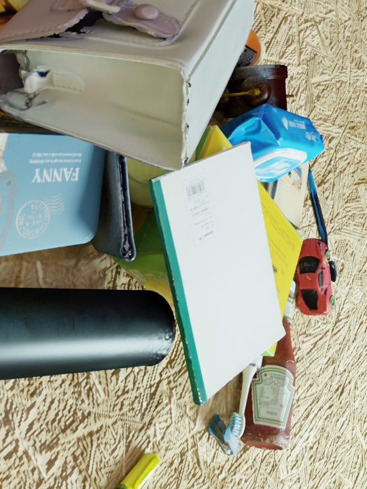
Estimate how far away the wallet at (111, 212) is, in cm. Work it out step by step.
Edge pixels: (124, 157), (108, 255)
Physical size ≈ 8.2 cm
Size in the image = √((124 − 108)² + (255 − 157)²) = 99 px
Focal length ≈ 620 px
Depth = focal length × physical size / size in the image = 620 × 8.2 / 99 = 51.4 cm
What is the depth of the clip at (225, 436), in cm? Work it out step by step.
Edge pixels: (232, 413), (232, 455)
Physical size ≈ 4.6 cm
Size in the image = 455 − 413 = 42 px
Depth = focal length × physical size / size in the image = 620 × 4.6 / 42 = 67.9 cm
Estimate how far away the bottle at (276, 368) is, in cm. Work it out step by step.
Edge pixels: (292, 282), (275, 450)
Physical size ≈ 20.1 cm
Size in the image = √((292 − 275)² + (450 − 282)²) = 169 px
Depth = focal length × physical size / size in the image = 620 × 20.1 / 169 = 73.7 cm
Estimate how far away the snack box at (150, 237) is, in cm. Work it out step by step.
Edge pixels: (221, 130), (122, 268)
Physical size ≈ 17.9 cm
Size in the image = √((221 − 122)² + (268 − 130)²) = 170 px
Depth = focal length × physical size / size in the image = 620 × 17.9 / 170 = 65.3 cm
